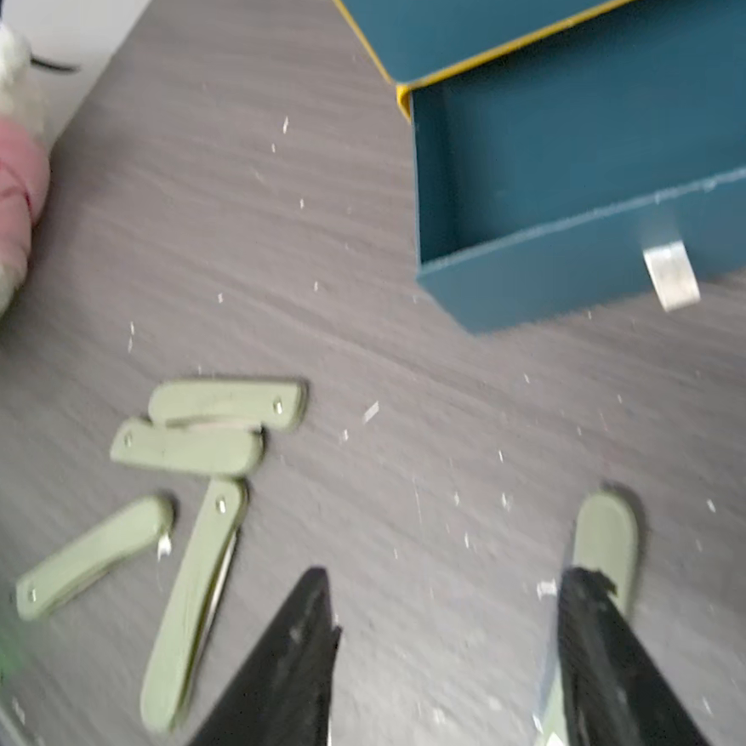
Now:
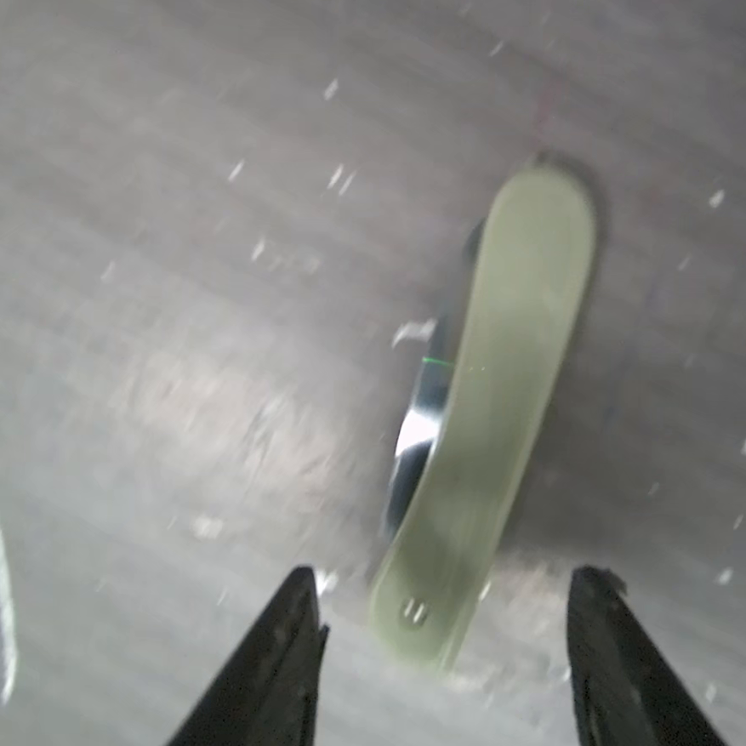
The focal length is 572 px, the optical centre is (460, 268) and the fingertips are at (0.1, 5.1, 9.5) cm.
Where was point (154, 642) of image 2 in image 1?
out of view
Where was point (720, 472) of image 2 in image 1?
out of view
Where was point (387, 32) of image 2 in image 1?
[526, 427]
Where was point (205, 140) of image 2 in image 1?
[443, 484]
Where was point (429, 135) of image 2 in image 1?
[547, 476]
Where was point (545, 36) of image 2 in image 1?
[602, 423]
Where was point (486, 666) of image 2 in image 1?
out of view
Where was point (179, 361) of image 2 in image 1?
[427, 607]
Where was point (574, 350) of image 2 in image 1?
[636, 597]
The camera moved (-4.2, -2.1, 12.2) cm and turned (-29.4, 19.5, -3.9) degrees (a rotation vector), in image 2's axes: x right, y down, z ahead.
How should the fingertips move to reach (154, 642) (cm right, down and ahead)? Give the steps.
Match in image 1: out of view, so can't triangulate
Depth: about 12.7 cm
Right of the camera: about -6.8 cm
Down from the camera: about 7.7 cm
Offset = (right, down, depth) - fingertips = (-6.8, 7.7, 12.7) - (0.1, 5.1, 9.5) = (-6.9, 2.6, 3.2) cm
If I closed now, would that point be between the fingertips? no
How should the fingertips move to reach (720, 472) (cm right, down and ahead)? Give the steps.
Match in image 1: out of view, so can't triangulate
Depth: about 12.1 cm
Right of the camera: about 5.5 cm
Down from the camera: about 4.0 cm
Offset = (right, down, depth) - fingertips = (5.5, 4.0, 12.1) - (0.1, 5.1, 9.5) = (5.4, -1.1, 2.6) cm
If I closed now, would that point be between the fingertips? no
